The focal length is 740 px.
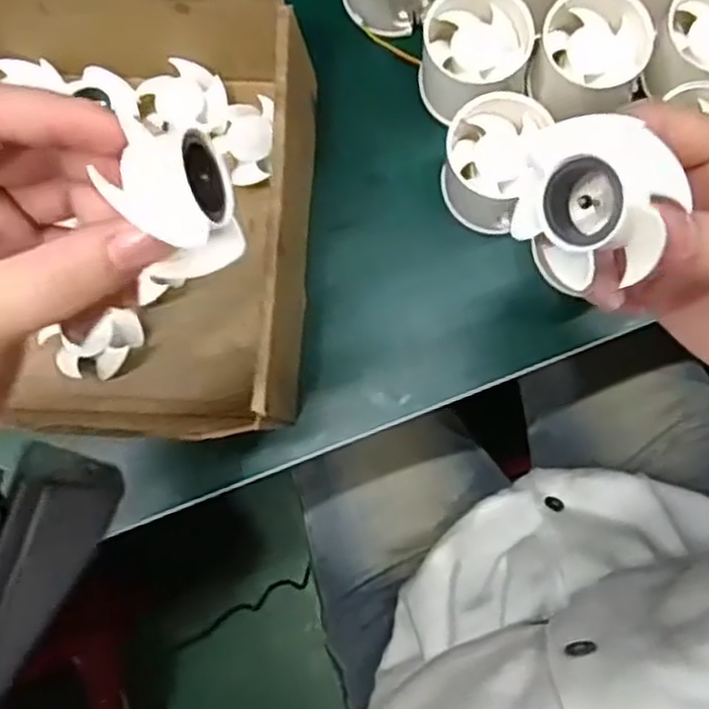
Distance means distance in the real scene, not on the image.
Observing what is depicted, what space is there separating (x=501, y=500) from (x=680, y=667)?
24.2 cm

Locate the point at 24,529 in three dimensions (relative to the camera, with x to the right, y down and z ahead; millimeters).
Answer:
(-85, 45, 211)

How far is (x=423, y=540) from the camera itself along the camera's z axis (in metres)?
0.544

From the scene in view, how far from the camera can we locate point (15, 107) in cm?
18.4

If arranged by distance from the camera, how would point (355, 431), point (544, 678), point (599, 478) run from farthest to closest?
point (599, 478), point (355, 431), point (544, 678)

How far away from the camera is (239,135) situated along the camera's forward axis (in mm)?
383

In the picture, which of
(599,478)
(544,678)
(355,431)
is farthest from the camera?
(599,478)

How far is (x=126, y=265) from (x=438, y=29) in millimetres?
239

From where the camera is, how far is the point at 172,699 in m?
1.116

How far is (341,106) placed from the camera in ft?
1.295

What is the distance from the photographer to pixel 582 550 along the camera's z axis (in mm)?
446

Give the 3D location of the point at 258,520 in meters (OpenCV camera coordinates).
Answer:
(-0.133, 0.243, 1.146)

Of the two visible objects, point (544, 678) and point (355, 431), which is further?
point (355, 431)

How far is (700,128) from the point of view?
203 mm

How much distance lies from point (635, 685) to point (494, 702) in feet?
0.184

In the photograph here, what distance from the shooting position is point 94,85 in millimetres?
390

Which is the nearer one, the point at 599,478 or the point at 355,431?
the point at 355,431

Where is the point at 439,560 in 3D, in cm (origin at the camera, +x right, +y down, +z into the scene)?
(5.9, 13.1, 48.3)

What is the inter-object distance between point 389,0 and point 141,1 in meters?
0.119

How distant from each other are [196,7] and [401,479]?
34.4cm

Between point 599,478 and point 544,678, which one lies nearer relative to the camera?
point 544,678

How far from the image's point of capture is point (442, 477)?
560mm

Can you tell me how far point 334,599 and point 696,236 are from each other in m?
0.458
